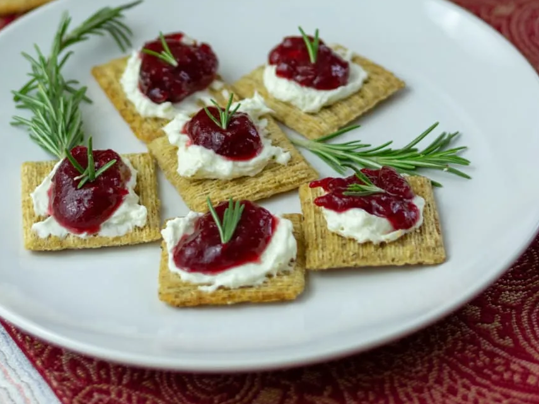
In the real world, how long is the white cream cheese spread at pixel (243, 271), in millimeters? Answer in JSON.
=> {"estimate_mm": 40}
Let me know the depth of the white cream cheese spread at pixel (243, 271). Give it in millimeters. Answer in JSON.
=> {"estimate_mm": 547}
